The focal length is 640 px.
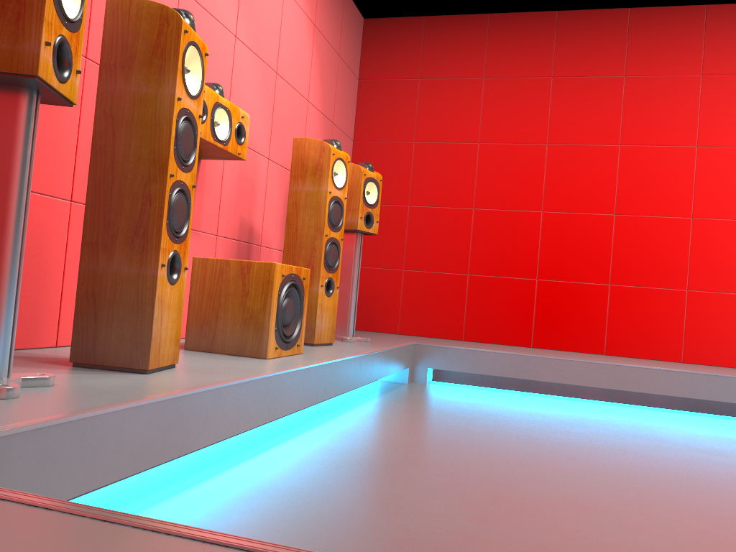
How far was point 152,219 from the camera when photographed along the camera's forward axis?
1744mm

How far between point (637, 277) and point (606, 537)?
3330mm

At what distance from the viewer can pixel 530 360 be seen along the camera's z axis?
3860 millimetres

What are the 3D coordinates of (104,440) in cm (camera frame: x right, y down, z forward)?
(-51, 32, 123)

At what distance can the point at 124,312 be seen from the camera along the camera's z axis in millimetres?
1740

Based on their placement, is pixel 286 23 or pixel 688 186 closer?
pixel 286 23

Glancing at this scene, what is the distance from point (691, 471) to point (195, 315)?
6.17ft

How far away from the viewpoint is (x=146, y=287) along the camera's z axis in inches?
68.4

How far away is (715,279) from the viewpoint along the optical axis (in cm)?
433

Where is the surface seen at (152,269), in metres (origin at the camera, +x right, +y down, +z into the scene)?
(-0.59, -0.02, 1.74)

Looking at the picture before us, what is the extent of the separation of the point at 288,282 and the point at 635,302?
2951 millimetres

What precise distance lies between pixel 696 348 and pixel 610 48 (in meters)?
2.21

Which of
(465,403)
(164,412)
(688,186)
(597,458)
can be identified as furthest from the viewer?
(688,186)

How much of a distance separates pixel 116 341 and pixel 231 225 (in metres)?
1.60

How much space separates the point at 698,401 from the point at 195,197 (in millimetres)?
3082

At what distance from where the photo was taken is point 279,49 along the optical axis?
368cm

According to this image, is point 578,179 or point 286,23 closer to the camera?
point 286,23

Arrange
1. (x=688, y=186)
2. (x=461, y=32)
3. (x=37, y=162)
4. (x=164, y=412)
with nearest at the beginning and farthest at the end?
1. (x=164, y=412)
2. (x=37, y=162)
3. (x=688, y=186)
4. (x=461, y=32)

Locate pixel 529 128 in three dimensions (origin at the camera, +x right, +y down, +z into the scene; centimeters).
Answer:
(120, -110, 473)

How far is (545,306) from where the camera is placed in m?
4.62

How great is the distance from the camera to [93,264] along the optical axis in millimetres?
1754

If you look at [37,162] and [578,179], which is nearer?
[37,162]

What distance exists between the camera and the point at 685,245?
4395 mm
